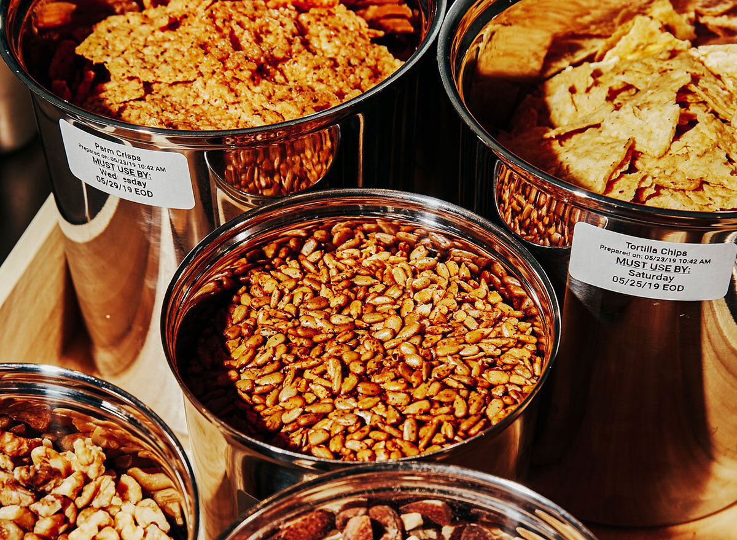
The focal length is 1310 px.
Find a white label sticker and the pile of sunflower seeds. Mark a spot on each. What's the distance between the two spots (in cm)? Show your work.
White label sticker: at (128, 169), depth ≈ 48.5 cm
Pile of sunflower seeds: at (368, 344), depth ≈ 46.4 cm
Gap in the image plane ≈ 10.9 cm
Depth gap = 48.5 − 46.4 = 2.1 cm
Total distance = √(gap in the image plane² + depth gap²) = √(10.9² + 2.1²) = 11.1 cm
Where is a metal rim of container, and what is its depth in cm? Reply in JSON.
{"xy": [346, 194], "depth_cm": 48.9}
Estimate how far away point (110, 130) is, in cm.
47.3
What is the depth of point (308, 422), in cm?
43.8
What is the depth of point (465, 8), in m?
0.527
